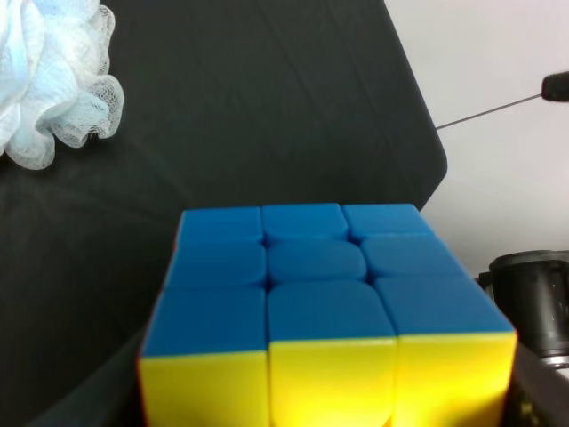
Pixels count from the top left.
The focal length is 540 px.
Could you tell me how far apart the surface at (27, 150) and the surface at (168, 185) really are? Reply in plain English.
The vector from the surface at (27, 150) to the surface at (168, 185) has a length of 133 millimetres.
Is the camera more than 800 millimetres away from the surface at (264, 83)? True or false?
False.
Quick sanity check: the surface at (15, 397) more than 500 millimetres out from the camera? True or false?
False.
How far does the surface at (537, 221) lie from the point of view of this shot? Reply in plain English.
The camera is separated from the surface at (537, 221) by 853 millimetres.
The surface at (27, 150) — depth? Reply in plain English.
Seen from the camera, the surface at (27, 150) lies at a depth of 264 millimetres.
